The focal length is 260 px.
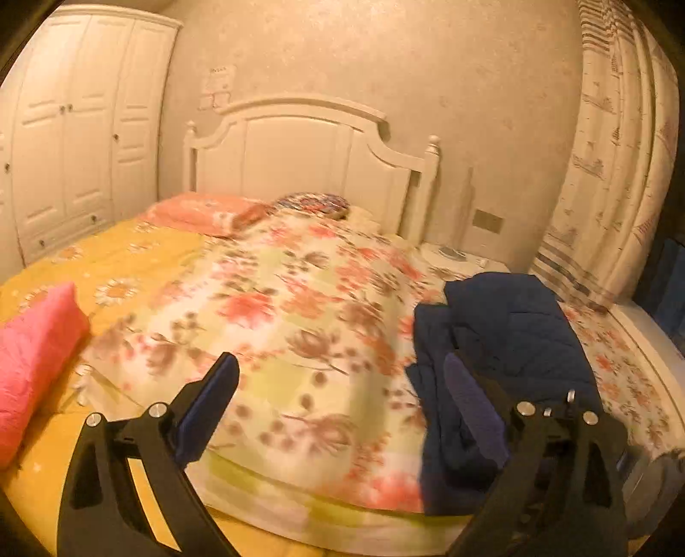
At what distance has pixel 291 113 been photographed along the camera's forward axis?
1216 millimetres

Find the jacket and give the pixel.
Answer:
(505, 343)

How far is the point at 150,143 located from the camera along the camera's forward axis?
4.693ft

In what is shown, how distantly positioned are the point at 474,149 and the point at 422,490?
4.639ft

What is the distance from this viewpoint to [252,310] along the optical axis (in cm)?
34.7

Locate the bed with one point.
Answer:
(52, 274)

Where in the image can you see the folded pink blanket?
(34, 356)

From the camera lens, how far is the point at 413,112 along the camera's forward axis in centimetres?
111.7

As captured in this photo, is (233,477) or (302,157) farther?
(302,157)

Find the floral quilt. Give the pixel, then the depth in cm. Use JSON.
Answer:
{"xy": [300, 309], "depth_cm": 37.4}

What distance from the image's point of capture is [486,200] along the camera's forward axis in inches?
47.76

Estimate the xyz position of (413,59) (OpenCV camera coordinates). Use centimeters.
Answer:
(37.3, -115.6, 97.6)

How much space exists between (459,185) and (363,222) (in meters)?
0.561

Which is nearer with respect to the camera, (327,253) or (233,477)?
(233,477)

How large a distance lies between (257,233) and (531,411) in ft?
1.948

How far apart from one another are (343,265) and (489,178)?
113.6 cm

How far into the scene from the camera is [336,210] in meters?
1.119

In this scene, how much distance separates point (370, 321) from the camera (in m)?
0.397

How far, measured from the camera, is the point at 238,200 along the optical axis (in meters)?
1.368

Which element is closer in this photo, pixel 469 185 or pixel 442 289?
pixel 442 289

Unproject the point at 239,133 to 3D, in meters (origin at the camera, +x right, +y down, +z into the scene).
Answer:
(-0.615, -0.899, 1.331)
